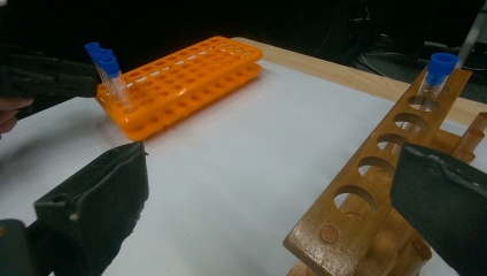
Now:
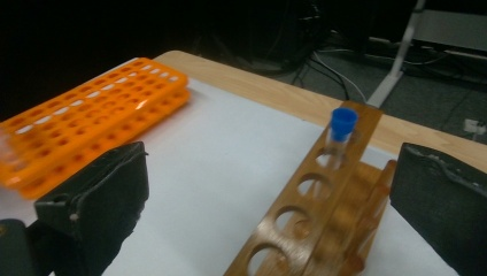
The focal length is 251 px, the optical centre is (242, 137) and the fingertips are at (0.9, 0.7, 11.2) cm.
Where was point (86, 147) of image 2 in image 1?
[174, 104]
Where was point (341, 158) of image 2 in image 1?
[432, 105]
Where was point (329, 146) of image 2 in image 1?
[420, 95]
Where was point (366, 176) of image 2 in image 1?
[445, 140]
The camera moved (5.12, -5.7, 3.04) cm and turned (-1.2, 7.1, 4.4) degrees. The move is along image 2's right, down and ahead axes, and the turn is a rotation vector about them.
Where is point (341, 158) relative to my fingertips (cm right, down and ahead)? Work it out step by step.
Same point in image 1: (432, 105)
Lens distortion: small
Corrected for the turn = (432, 105) rotated by (1.2, -7.1, -4.4) degrees = (385, 90)
Shift in y = 90 - 158 = -68 px
Pixels from centre = 90 - 137 = -47 px
Depth = (focal length * move down - pixels from centre * move ahead) / shift = (251 * (-5.7) - (-47) * 3.04) / (-68) = (-1430.7 - (-142.88)) / (-68) = -1287.82 / (-68) = 18.9 cm
Right of the camera = (x - centre x) * depth / focal length = (341 - 242) * 18.9 / 251 = 7.5 cm
Down from the camera = (y - centre y) * depth / focal length = (158 - 137) * 18.9 / 251 = 1.6 cm
Offset = (right, down, depth) - fingertips = (7.5, 1.6, 18.9) - (0.9, 0.7, 11.2) = (6.6, 0.9, 7.7) cm
Between the fingers? no
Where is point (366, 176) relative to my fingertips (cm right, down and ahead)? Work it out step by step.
Same point in image 1: (445, 140)
Lens distortion: small
Corrected for the turn = (445, 140) rotated by (1.2, -7.1, -4.4) degrees = (398, 122)
Shift in y = 122 - 176 = -54 px
Pixels from centre = 122 - 137 = -15 px
Depth = (focal length * move down - pixels from centre * move ahead) / shift = (251 * (-5.7) - (-15) * 3.04) / (-54) = (-1430.7 - (-45.6)) / (-54) = -1385.1 / (-54) = 25.6 cm
Right of the camera ~ 12.8 cm
Down from the camera ~ 4.0 cm
Offset = (right, down, depth) - fingertips = (12.8, 4.0, 25.6) - (0.9, 0.7, 11.2) = (11.9, 3.3, 14.4) cm
Between the fingers? no
